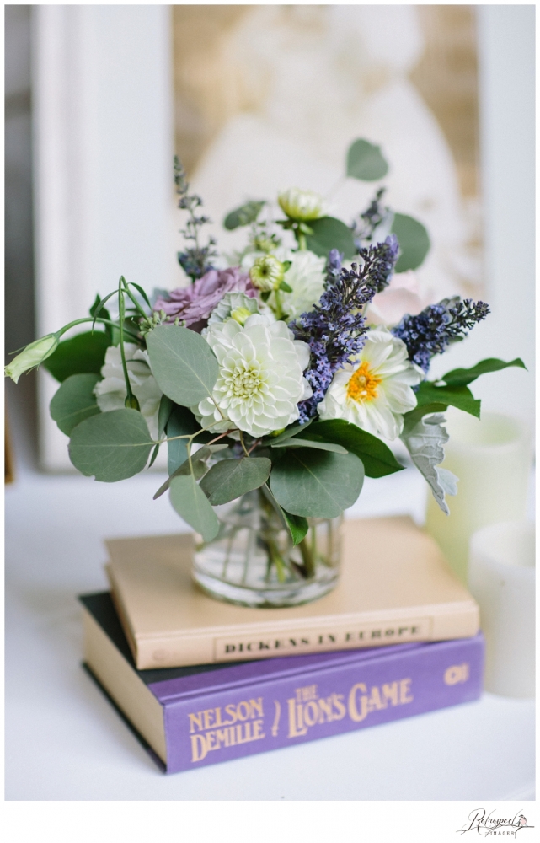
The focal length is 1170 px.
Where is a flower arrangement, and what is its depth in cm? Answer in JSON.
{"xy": [267, 363], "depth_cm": 67.2}
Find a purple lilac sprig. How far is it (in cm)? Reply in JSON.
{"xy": [341, 316], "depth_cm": 67.9}
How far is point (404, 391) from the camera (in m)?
0.71
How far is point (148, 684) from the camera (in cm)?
74.3
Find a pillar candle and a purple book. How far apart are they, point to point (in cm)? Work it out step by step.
Pillar candle: at (506, 604), depth ≈ 80.8 cm
Purple book: at (274, 691), depth ≈ 75.9 cm
Difference in the image plane ≈ 16.8 cm
Depth difference = 80.8 - 75.9 = 4.9 cm
Straight-line distance = sqrt(difference in the image plane^2 + depth difference^2) = sqrt(16.8^2 + 4.9^2) = 17.5 cm
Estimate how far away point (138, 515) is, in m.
1.09
